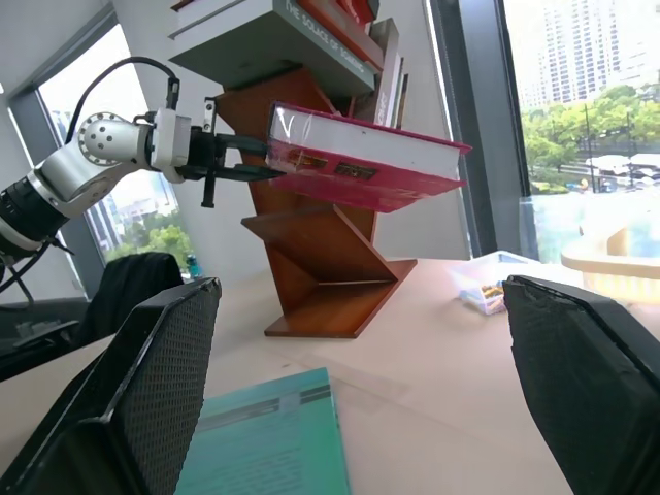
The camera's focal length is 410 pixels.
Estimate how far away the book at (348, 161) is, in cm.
36.7
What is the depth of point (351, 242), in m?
0.599
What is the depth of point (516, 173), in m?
1.008
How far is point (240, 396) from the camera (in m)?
0.420
